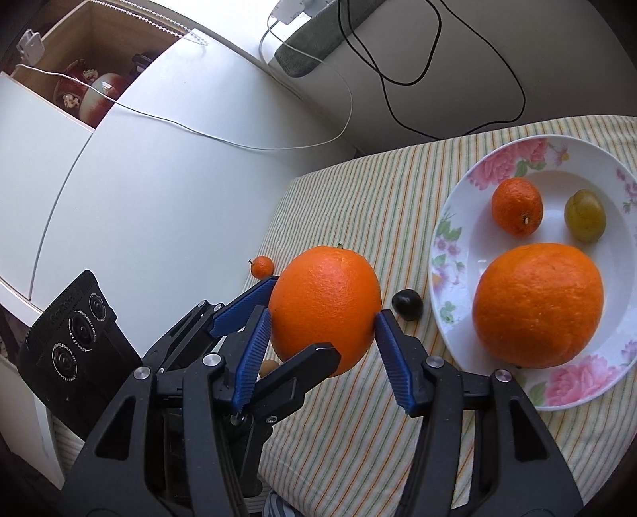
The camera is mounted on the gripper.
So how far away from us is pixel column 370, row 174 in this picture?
29.5 centimetres.

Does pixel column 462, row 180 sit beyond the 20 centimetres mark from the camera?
No.

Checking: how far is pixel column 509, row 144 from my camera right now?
13.0 centimetres.

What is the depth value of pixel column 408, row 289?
17.8 centimetres.

